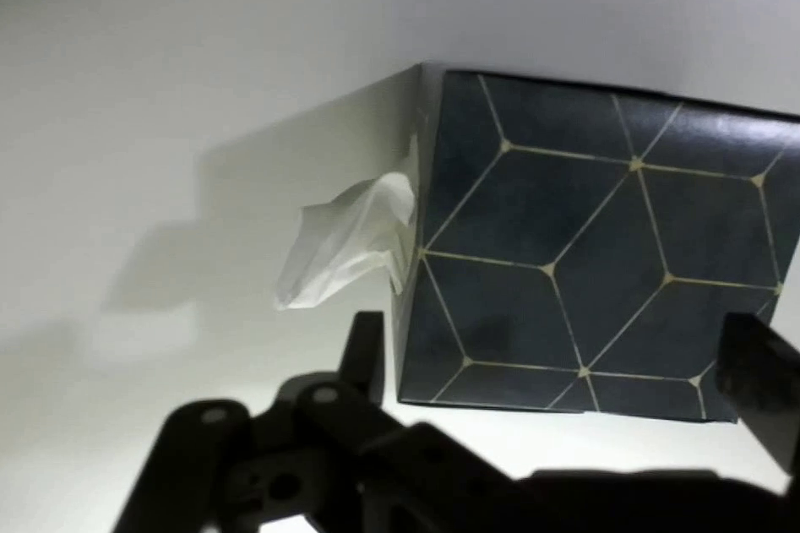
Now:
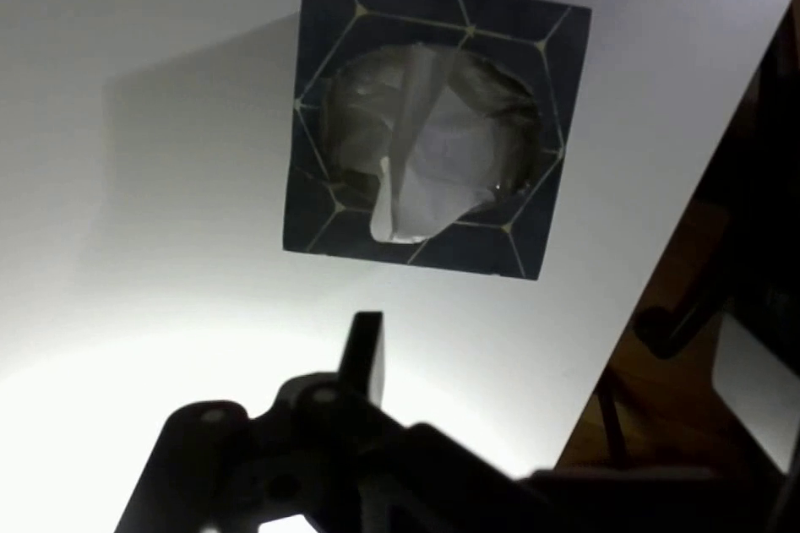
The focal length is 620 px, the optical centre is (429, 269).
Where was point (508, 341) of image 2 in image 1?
hidden
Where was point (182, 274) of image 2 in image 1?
hidden
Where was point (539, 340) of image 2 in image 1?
hidden
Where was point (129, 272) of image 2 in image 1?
hidden
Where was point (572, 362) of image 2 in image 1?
hidden
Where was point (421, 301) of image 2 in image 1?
hidden
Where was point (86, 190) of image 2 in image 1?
hidden
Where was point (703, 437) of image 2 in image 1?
hidden
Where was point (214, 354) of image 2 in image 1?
out of view
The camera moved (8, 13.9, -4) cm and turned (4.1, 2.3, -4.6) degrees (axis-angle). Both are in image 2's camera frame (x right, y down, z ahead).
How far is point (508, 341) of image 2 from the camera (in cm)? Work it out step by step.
Match in image 1: hidden, so can't triangulate
Depth by eye ≈ 42.0 cm
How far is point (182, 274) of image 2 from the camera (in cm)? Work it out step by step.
Match in image 1: hidden, so can't triangulate
Depth by eye ≈ 38.5 cm
